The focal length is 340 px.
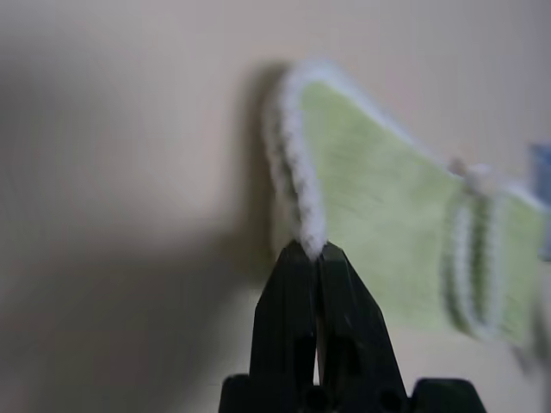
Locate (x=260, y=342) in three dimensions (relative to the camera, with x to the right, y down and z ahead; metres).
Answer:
(-0.003, 0.028, 0.073)

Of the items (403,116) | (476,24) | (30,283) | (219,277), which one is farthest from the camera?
(476,24)

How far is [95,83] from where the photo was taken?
116 mm

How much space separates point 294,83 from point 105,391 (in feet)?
0.44

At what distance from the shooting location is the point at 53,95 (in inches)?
4.27

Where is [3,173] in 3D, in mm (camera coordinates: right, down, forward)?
(-80, -11, 99)

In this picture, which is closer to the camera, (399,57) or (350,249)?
(350,249)

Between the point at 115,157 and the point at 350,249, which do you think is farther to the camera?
the point at 350,249

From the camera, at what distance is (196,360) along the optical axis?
136 mm

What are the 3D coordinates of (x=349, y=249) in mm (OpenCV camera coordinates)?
(35, 19, 163)

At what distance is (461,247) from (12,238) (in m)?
0.25

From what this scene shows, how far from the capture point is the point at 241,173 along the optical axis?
0.15 m

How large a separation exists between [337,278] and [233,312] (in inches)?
2.78

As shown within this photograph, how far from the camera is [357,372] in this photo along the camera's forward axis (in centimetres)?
6.8

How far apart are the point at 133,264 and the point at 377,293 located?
0.12m

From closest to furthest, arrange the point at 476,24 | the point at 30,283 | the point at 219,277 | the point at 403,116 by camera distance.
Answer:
the point at 30,283 < the point at 219,277 < the point at 403,116 < the point at 476,24

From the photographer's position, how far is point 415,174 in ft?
0.63

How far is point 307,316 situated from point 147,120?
95 mm

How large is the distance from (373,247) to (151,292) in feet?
0.35

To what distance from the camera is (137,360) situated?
0.12 metres

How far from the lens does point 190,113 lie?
13.9cm

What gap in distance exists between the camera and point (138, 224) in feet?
0.41
